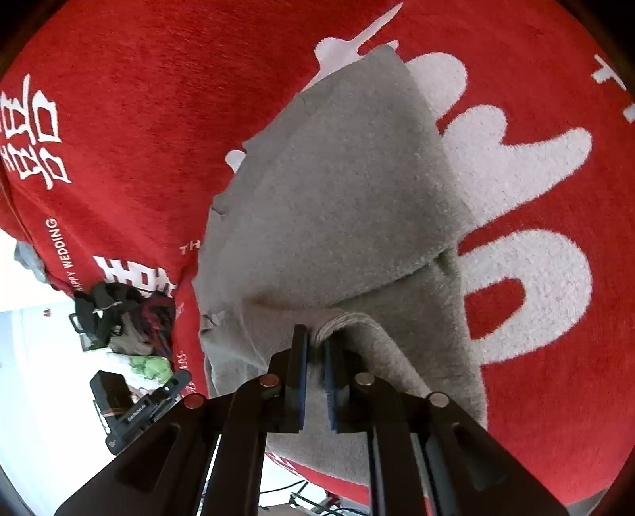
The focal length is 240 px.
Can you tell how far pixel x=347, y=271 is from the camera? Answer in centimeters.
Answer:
That's 13.9 cm.
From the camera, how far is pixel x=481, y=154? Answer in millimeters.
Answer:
Approximately 90 mm.
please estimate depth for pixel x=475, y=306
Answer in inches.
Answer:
I'd say 3.6 in.
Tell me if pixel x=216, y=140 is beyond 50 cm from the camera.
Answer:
No.
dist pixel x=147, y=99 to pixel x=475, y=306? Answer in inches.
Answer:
roughly 13.7 in
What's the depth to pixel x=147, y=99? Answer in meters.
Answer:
Looks like 0.178 m.
